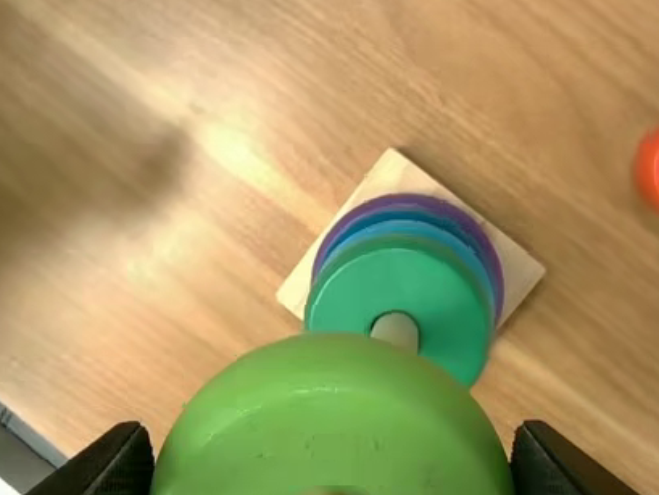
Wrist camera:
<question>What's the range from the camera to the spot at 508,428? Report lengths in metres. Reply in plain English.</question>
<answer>The camera is separated from the spot at 508,428 by 0.290 m.</answer>
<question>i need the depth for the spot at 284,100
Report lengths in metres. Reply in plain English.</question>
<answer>The distance from the camera to the spot at 284,100 is 0.284 m.</answer>
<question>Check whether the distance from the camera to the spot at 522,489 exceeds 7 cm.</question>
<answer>Yes</answer>
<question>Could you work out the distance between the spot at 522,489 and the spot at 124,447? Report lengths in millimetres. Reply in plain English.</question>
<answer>Measured in 3D, the distance from the spot at 522,489 to the spot at 124,447 is 55 mm.</answer>
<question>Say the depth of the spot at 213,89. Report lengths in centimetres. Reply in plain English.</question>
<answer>Relative to the camera, the spot at 213,89 sits at a depth of 28.8 cm.</answer>
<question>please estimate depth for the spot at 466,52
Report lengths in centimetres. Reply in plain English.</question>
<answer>The spot at 466,52 lies at roughly 27.0 cm from the camera.</answer>
